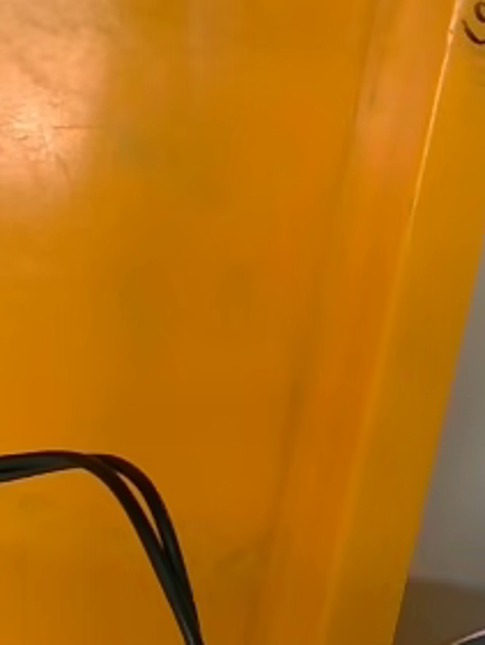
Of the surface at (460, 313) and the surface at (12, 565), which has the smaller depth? the surface at (460, 313)
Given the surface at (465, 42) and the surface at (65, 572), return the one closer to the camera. the surface at (465, 42)
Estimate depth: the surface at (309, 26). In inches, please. 9.0 inches
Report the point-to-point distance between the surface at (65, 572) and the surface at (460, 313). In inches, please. 5.4 inches
